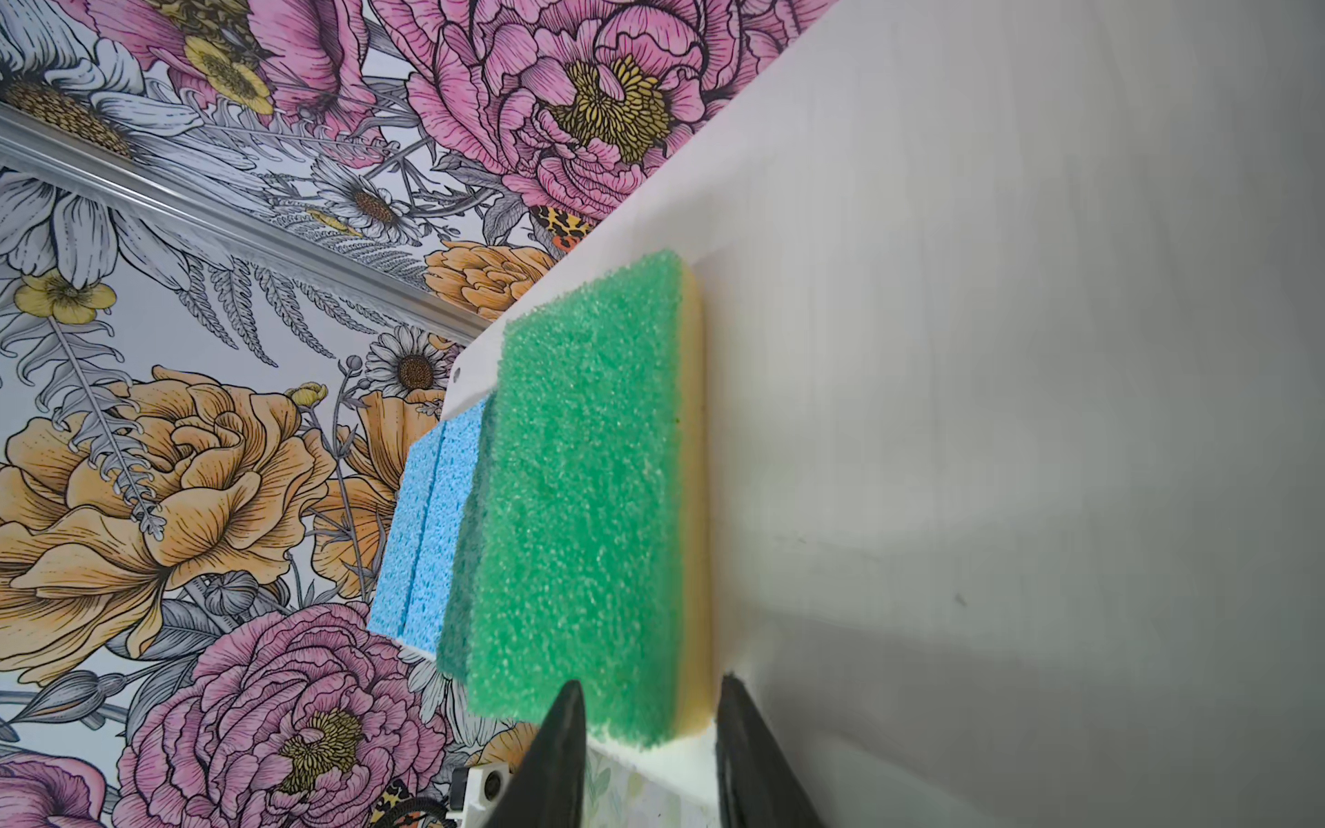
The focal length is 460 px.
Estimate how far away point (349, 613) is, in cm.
64.5
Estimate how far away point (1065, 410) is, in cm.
7.3
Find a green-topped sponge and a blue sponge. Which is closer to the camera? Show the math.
Green-topped sponge: pixel (591, 579), depth ~ 11.3 cm
Blue sponge: pixel (457, 458), depth ~ 25.8 cm
Compare the depths: 11.3 < 25.8
Closer to the camera: green-topped sponge
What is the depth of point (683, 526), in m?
0.110
